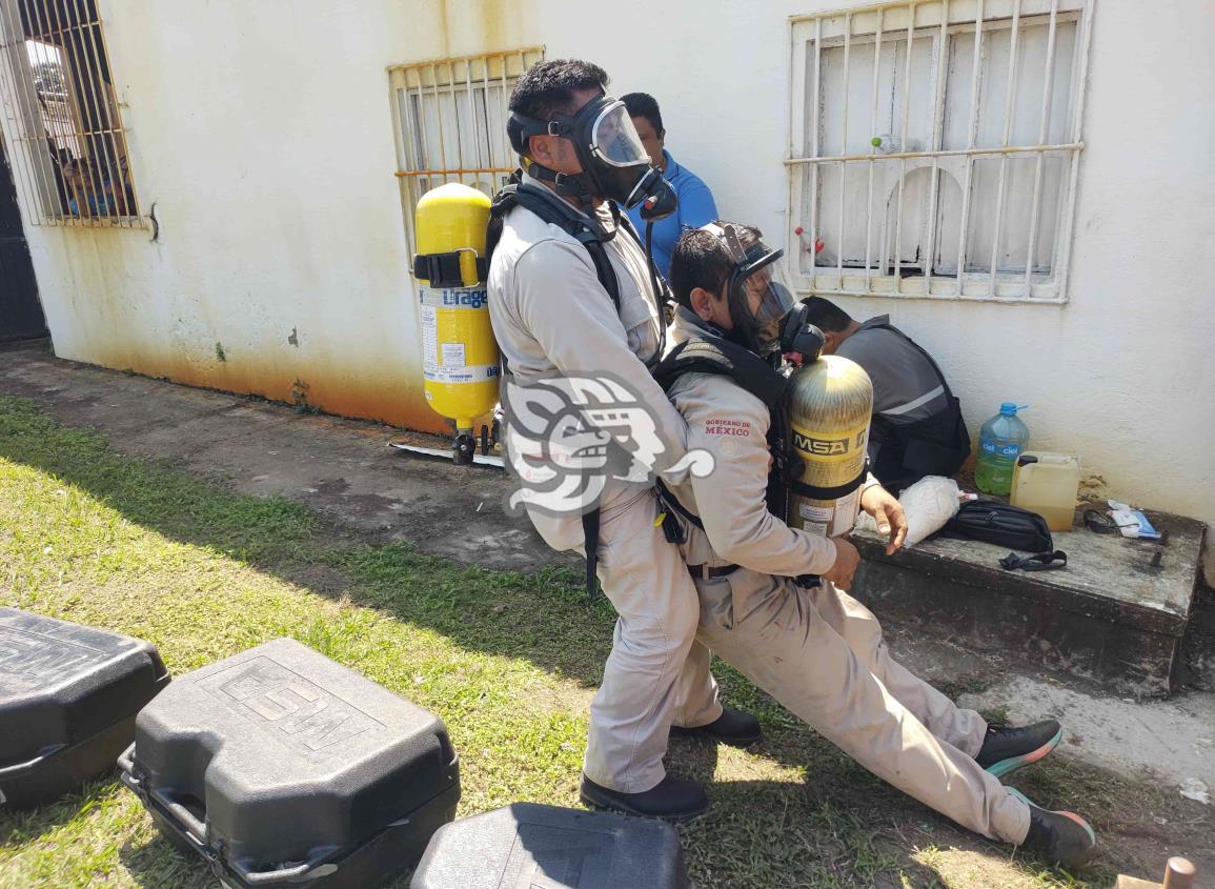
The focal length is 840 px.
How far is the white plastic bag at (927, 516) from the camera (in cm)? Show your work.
Endpoints: (923, 477), (923, 540)
Actual size ≈ 26.4 cm
Size in the image = 540 - 477 = 63 px
Distance from the camera = focal length * actual size / size in the image = 840 * 26.4 / 63 = 352.0 cm
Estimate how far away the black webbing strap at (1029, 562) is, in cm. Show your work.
Endpoints: (999, 563), (1067, 560)
Actual size ≈ 26.5 cm
Size in the image = sqrt((1067 - 999)^2 + (563 - 560)^2) = 68 px
Distance from the camera = focal length * actual size / size in the image = 840 * 26.5 / 68 = 327.4 cm
